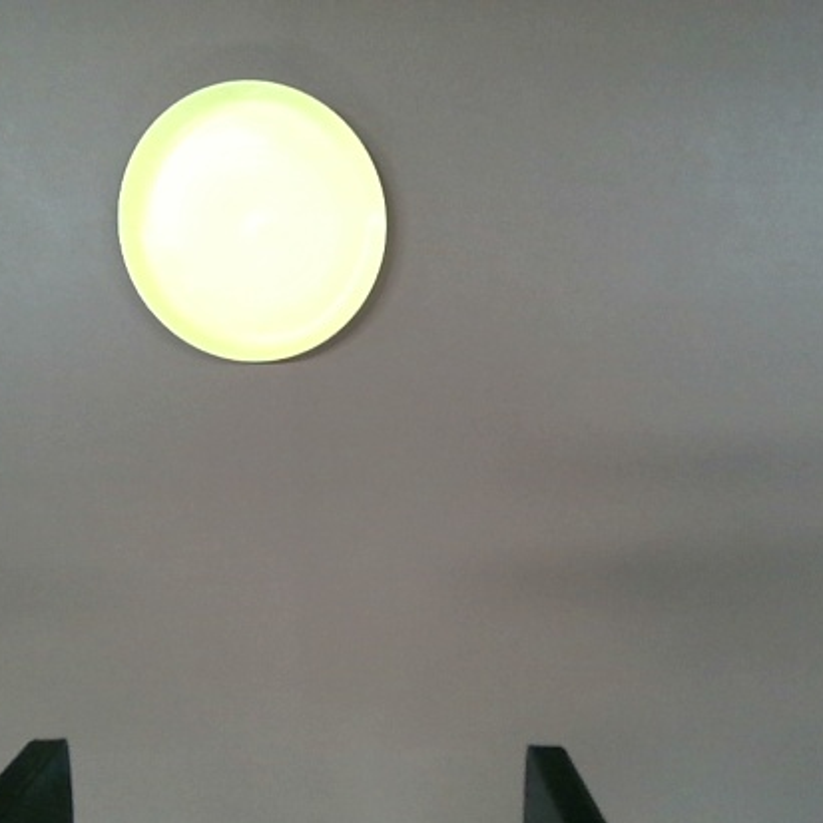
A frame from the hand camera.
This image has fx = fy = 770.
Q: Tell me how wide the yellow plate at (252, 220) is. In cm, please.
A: 18.5 cm
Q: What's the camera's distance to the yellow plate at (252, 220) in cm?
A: 53.7 cm
